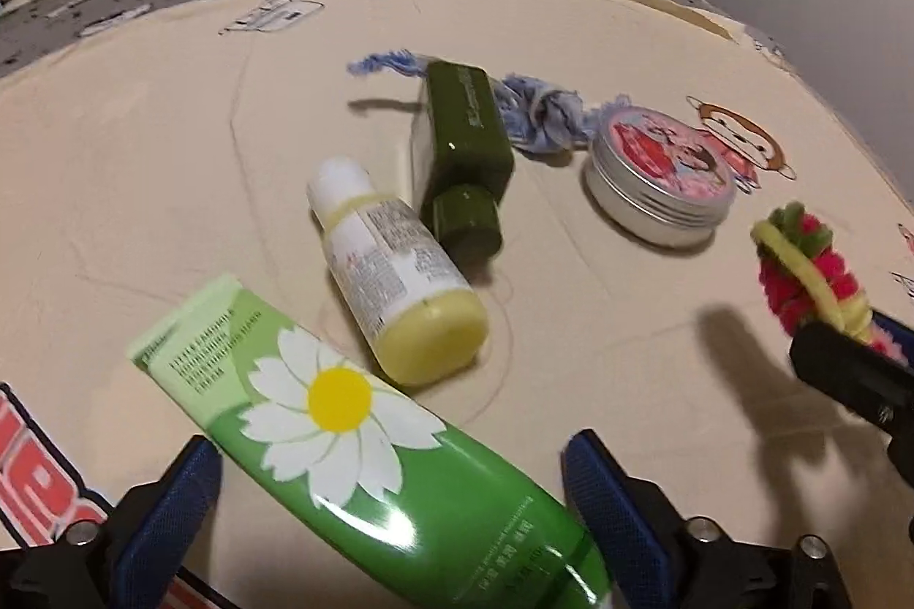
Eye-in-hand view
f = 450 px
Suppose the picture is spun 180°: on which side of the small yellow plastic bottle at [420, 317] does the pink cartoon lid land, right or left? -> left
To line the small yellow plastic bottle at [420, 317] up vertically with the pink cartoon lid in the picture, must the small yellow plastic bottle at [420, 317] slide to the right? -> yes
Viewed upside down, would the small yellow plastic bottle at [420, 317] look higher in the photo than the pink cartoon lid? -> yes
